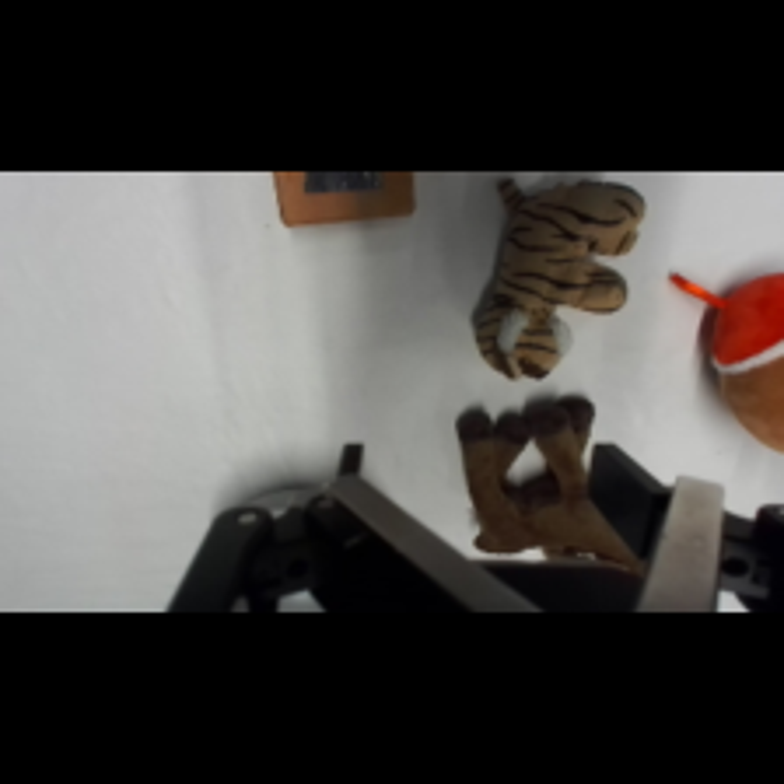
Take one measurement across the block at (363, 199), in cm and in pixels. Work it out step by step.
Real size: about 9.0 cm
Opposite edges: (278, 199), (414, 199)
Size in the image = 414 - 278 = 136 px
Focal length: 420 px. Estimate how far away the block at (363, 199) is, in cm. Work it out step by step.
Depth = focal length * real size / size in the image = 420 * 9.0 / 136 = 27.8 cm
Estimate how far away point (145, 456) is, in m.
0.390
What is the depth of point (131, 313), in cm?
34.1
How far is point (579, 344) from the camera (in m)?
0.351
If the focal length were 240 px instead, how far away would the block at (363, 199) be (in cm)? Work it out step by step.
Depth = focal length * real size / size in the image = 240 * 9.0 / 136 = 15.9 cm
